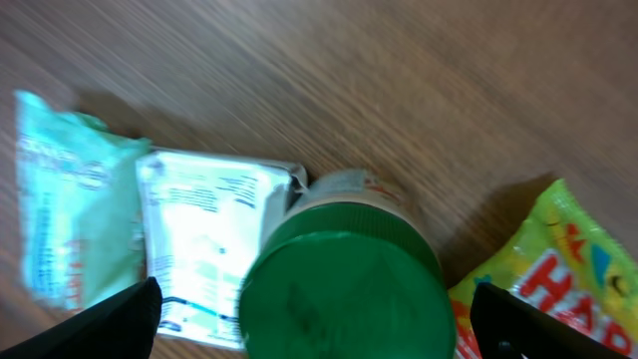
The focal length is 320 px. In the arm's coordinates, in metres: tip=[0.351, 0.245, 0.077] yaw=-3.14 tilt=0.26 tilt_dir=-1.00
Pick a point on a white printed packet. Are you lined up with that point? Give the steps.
White printed packet: at (217, 198)
Where the gripper would land: (315, 297)
Gap right in the image ≈ -0.056 m
Gap up in the image ≈ 0.011 m
Image right, in the arm's axes = (cos(yaw), sin(yaw)) = (cos(-3.14), sin(-3.14)) = (-1.000, -0.002)
Image up, in the arm's axes = (-sin(yaw), cos(yaw)) = (0.002, -1.000)
Move = gap right × image right + gap up × image up = -0.056 × (-1.000, -0.002) + 0.011 × (0.002, -1.000) = (0.056, -0.011) m
New position = tip + move = (0.351, 0.245) + (0.056, -0.011) = (0.407, 0.234) m
Length of the move = √(0.056² + (-0.011)²) = 0.057 m
Lined up (within 0.02 m)? 0.057 ≥ 0.02, so no
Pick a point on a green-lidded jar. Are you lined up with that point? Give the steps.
Green-lidded jar: at (344, 299)
Where the gripper would land: (315, 297)
Gap right in the image ≈ 0.009 m
Gap up in the image ≈ 0.000 m
Image right, in the arm's axes = (cos(yaw), sin(yaw)) = (cos(-3.14), sin(-3.14)) = (-1.000, -0.002)
Image up, in the arm's axes = (-sin(yaw), cos(yaw)) = (0.002, -1.000)
Move = gap right × image right + gap up × image up = 0.009 × (-1.000, -0.002) + 0.000 × (0.002, -1.000) = (-0.009, 0.000) m
New position = tip + move = (0.351, 0.245) + (-0.009, 0.000) = (0.342, 0.245) m
Length of the move = √((-0.009)² + 0.000²) = 0.009 m
Lined up (within 0.02 m)? 0.009 < 0.02, so yes
